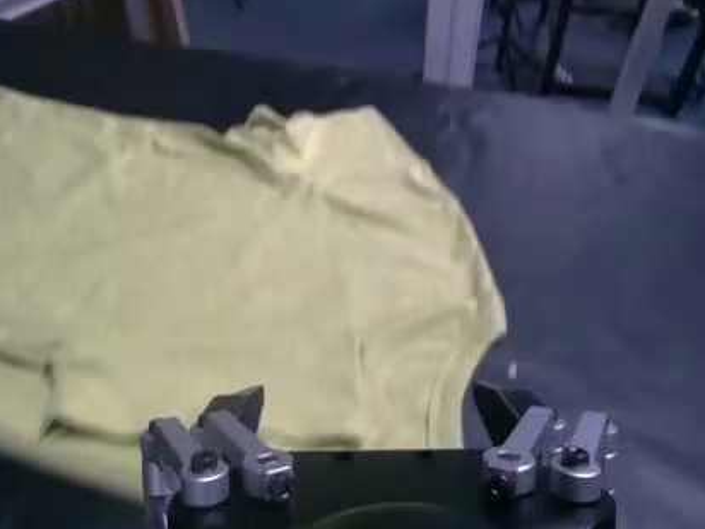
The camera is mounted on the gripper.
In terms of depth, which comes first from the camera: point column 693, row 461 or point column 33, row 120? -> point column 693, row 461
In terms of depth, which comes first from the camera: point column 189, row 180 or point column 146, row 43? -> point column 189, row 180
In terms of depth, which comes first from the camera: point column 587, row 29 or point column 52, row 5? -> point column 52, row 5
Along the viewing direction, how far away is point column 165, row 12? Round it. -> 125cm
